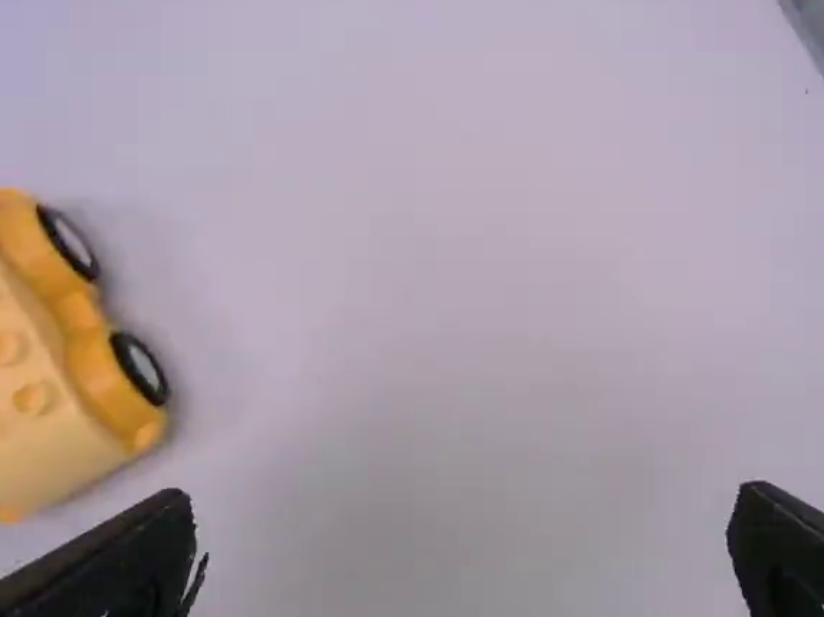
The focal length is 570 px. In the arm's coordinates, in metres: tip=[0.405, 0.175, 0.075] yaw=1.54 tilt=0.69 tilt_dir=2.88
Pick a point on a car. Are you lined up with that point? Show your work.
Car: pixel (65, 377)
Going straight down, the gripper lands at: (408, 473)
Gap right in the picture ≈ -0.100 m
Gap up in the picture ≈ 0.030 m
Picture right, in the arm's axes = (cos(yaw), sin(yaw)) = (cos(1.54), sin(1.54)) = (0.031, 1.000)
Picture up, in the arm's axes = (-sin(yaw), cos(yaw)) = (-1.000, 0.031)
Move = gap right · picture right + gap up · picture up = -0.100 · (0.031, 1.000) + 0.030 · (-1.000, 0.031) = (-0.033, -0.099) m
Goal = tip + move = (0.405, 0.175) + (-0.033, -0.099) = (0.372, 0.076) m
Distance to move = √((-0.033)² + (-0.099)²) = 0.104 m
Lined up (within 0.02 m)? 0.104 ≥ 0.02, so no
